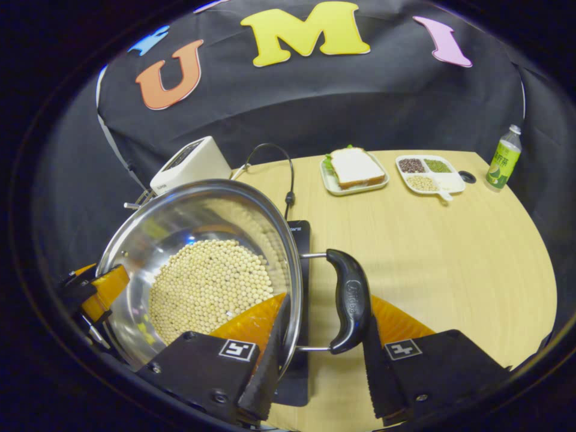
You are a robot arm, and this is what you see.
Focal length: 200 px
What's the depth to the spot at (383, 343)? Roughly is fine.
Roughly 6 centimeters
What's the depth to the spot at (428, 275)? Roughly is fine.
Roughly 24 centimeters
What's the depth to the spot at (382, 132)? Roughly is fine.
Roughly 56 centimeters
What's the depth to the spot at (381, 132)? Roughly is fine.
Roughly 56 centimeters
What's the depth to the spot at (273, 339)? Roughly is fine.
Roughly 8 centimeters
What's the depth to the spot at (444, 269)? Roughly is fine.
Roughly 23 centimeters
